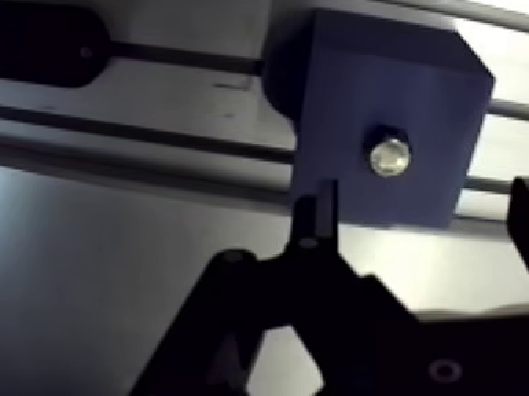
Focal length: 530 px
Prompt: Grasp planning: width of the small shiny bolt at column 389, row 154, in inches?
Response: Approx. 0.7 inches

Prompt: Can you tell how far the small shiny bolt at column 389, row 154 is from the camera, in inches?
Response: Approx. 8.3 inches

